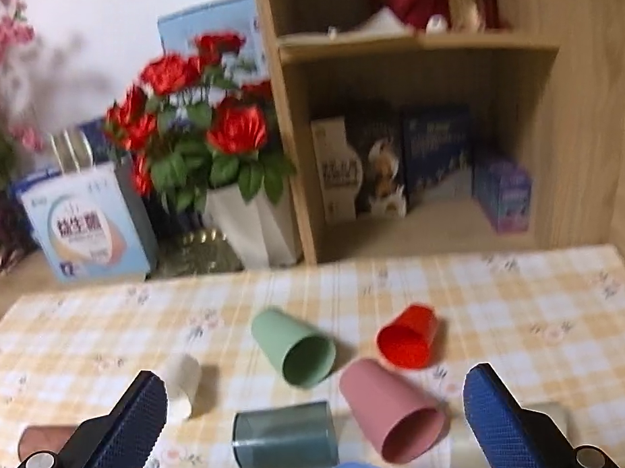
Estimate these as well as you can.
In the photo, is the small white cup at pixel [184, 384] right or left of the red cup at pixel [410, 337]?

left

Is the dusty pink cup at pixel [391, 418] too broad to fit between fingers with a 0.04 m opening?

yes

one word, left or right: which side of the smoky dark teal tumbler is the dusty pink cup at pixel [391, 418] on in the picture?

right

